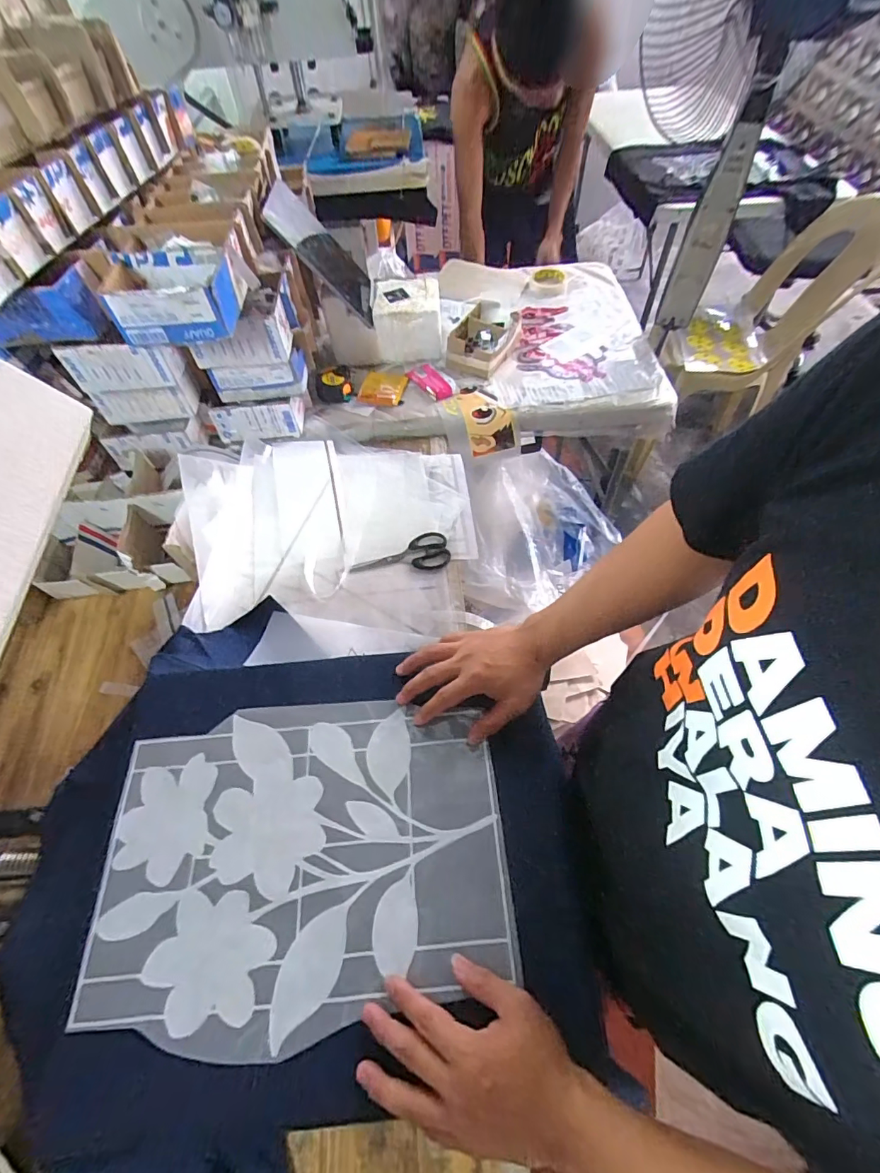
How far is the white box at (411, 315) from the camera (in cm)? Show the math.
Edges: (407, 279), (407, 364)
True size across the view ≈ 18.5 cm
Apparent size = 364 - 279 = 85 px
Focal length ≈ 470 px
Depth = focal length * true size / apparent size = 470 * 18.5 / 85 = 102.3 cm
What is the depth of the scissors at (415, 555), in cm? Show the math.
Edges: (352, 566), (448, 564)
True size across the view ≈ 16.1 cm
Apparent size = sqrt((448 - 352)^2 + (566 - 564)^2) = 96 px
Depth = focal length * true size / apparent size = 470 * 16.1 / 96 = 78.8 cm
